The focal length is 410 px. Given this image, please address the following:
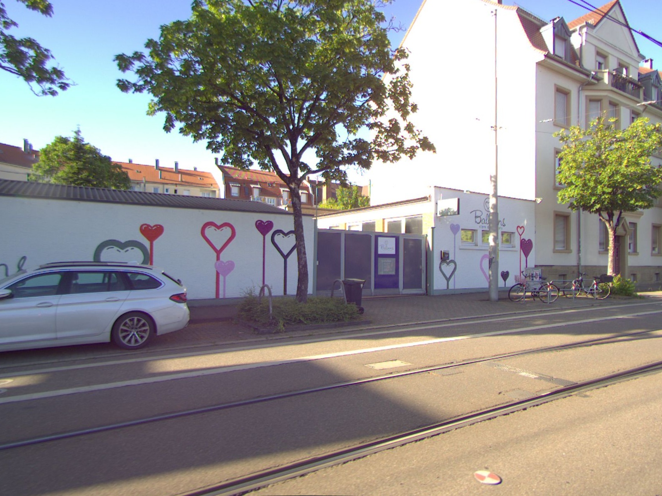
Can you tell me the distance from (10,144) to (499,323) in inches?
2804

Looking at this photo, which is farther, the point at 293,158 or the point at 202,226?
the point at 202,226

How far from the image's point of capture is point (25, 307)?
6211 mm

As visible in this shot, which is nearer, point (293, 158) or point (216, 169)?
point (293, 158)

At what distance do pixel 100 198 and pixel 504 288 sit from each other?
52.6 ft

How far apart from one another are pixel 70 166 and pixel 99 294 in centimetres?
4215

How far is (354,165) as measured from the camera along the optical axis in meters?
11.5

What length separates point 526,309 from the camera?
1298 cm

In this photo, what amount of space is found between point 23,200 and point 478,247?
16404 mm

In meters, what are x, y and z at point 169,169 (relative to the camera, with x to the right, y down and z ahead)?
(-28.66, -13.37, 70.90)

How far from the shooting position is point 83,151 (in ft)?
138

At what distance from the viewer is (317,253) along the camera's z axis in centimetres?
1395

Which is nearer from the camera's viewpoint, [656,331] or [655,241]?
[656,331]

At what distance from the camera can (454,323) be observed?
9756 millimetres

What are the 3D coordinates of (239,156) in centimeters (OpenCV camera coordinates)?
(-255, -244, 1123)

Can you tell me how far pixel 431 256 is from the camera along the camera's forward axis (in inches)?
653

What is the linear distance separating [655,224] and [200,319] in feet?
103

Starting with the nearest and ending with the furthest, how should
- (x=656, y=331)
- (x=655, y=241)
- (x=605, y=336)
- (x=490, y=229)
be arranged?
(x=605, y=336) → (x=656, y=331) → (x=490, y=229) → (x=655, y=241)

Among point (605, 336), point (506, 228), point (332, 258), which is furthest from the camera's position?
point (506, 228)

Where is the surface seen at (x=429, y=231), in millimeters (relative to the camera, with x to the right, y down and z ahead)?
(3919, -633, 16516)

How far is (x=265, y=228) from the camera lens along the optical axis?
41.1 ft

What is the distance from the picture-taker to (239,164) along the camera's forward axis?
1136 cm

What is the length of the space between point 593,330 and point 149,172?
228 feet
